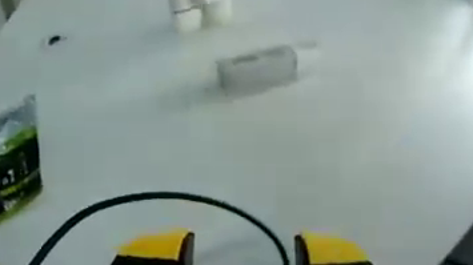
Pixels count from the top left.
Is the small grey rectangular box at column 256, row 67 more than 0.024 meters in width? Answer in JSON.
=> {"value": true}
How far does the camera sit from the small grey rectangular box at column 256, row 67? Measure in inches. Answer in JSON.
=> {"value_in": 11.1}
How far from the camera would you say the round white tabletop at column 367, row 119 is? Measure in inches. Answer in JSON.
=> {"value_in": 10.3}
